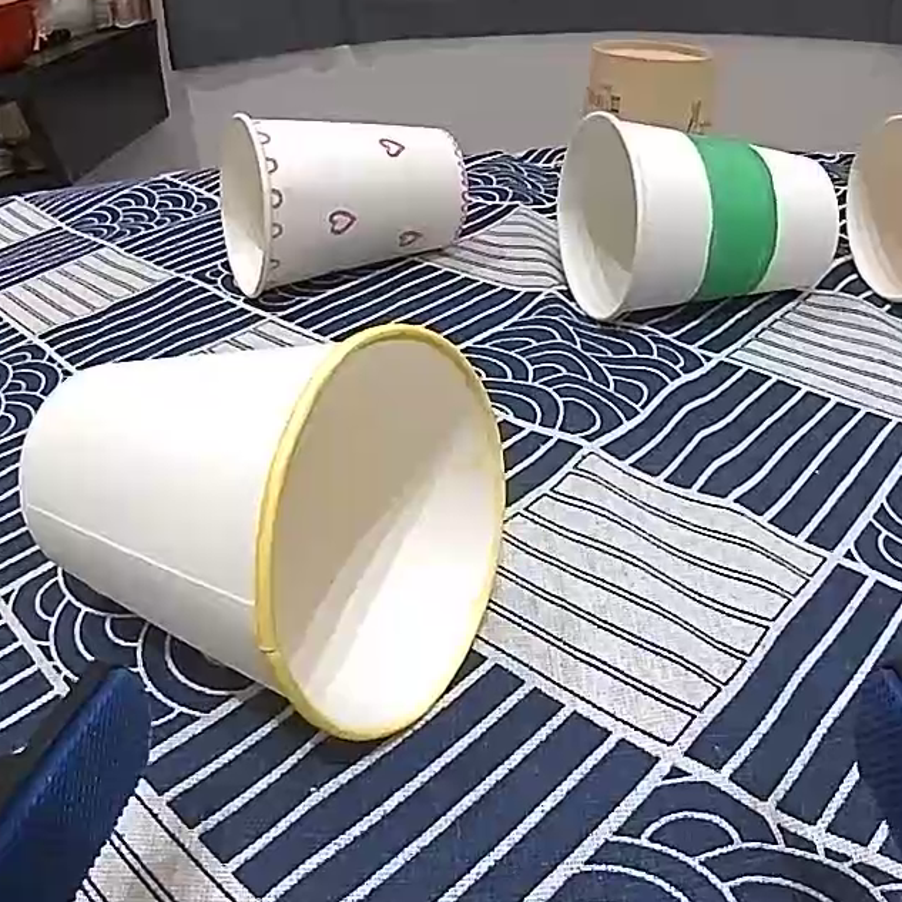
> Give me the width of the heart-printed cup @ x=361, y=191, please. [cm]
5.8cm
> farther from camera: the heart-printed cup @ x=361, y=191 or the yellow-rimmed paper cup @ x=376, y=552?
The heart-printed cup
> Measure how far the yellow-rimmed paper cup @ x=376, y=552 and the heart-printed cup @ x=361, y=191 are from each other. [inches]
7.5in
